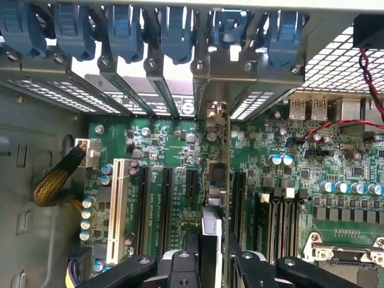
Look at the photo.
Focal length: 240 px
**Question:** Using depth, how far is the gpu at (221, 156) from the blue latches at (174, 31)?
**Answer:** Around 13.4 cm.

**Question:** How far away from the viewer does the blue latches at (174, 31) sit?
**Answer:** About 8.6 cm.

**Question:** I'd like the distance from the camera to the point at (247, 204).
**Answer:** Roughly 20.5 cm.

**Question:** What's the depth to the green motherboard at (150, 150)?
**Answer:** It's roughly 20.9 cm from the lens.

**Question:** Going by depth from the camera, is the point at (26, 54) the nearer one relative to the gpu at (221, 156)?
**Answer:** yes

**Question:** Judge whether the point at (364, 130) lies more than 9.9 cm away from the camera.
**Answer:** yes

